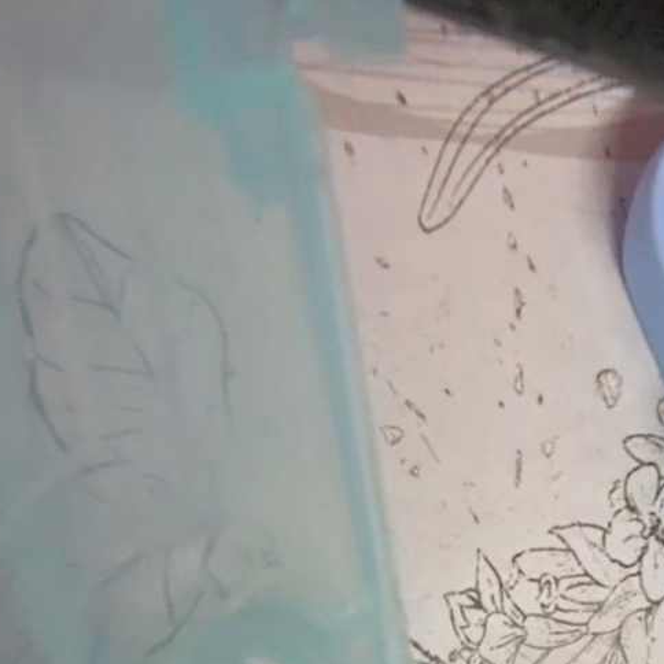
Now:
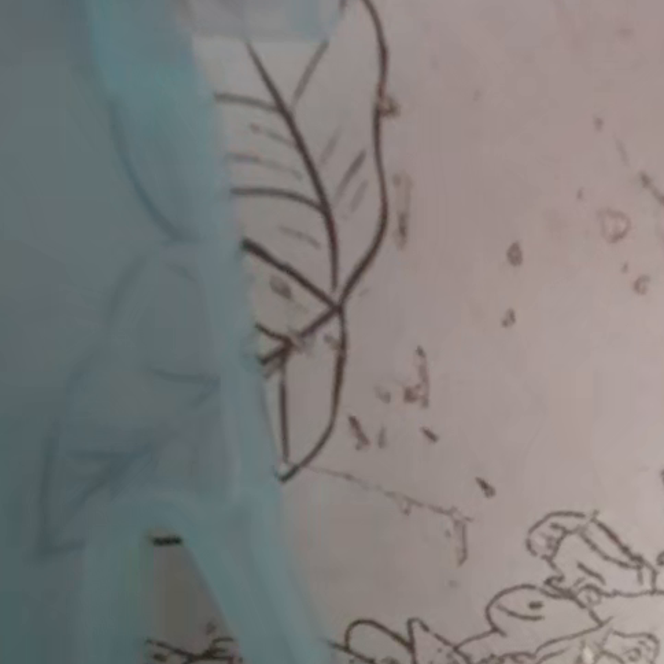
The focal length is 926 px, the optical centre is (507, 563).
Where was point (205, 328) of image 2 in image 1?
[104, 528]
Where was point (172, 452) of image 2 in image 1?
[82, 621]
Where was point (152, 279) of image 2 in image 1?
[63, 496]
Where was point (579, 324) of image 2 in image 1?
[374, 500]
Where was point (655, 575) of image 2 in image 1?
out of view
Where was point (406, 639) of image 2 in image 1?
out of view
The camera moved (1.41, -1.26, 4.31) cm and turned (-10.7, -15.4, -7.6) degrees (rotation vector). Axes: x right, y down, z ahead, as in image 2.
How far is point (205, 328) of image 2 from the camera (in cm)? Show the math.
In image 1: (104, 528)
Lens distortion: small, but non-square pixels can throw off triangulation
Estimated depth ~ 10.0 cm
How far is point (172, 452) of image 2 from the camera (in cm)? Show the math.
In image 1: (82, 621)
Lens distortion: small
Corrected for the turn = (82, 621) rotated by (10.7, 15.4, 7.6) degrees = (361, 412)
Shift in x = 361 - 172 = 189 px
Pixels from centre = 361 - 507 = -146 px
Depth = (focal length * move right - pixels from centre * move ahead) / shift = (926 * 1.41 - (-146) * 4.31) / 189 = (1305.66 - (-629.26)) / 189 = 1934.92 / 189 = 10.2 cm
